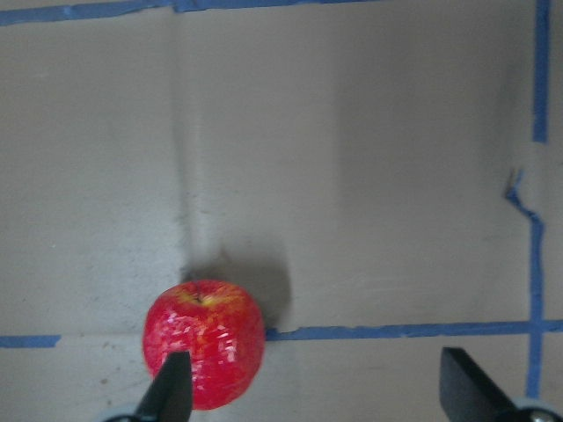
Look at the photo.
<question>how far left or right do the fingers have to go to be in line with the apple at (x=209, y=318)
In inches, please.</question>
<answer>Left by 2.2 in.</answer>
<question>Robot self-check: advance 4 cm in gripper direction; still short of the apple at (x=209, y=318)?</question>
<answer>Yes.</answer>
